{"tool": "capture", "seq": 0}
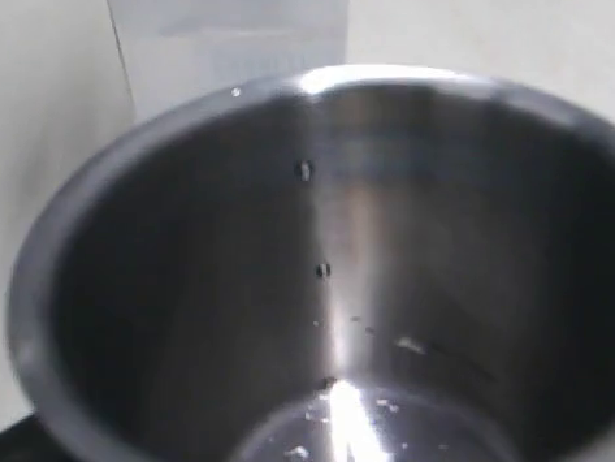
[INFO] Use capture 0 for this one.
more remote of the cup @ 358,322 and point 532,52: point 532,52
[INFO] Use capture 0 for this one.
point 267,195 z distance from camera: 12.1 cm
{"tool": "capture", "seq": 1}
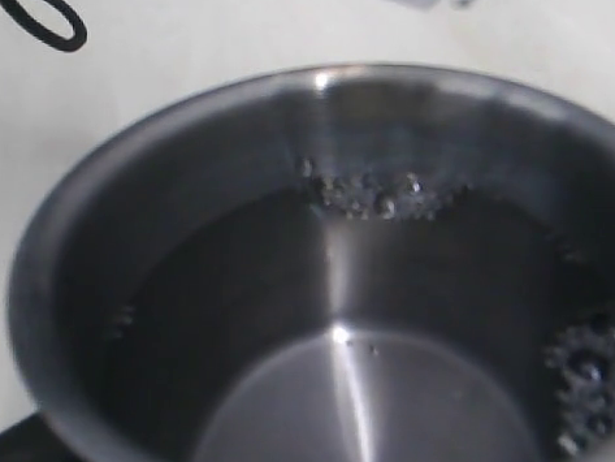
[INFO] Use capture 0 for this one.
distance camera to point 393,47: 29.4 cm
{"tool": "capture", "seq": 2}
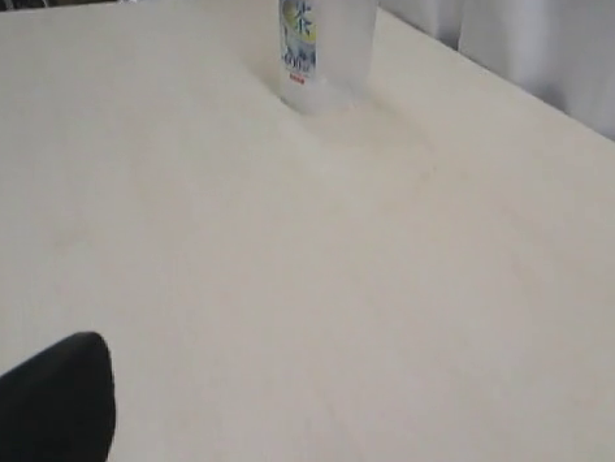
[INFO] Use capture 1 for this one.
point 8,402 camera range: 15.7 cm
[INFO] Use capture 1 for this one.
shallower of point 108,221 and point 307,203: point 108,221
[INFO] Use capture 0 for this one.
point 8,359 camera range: 16.8 cm
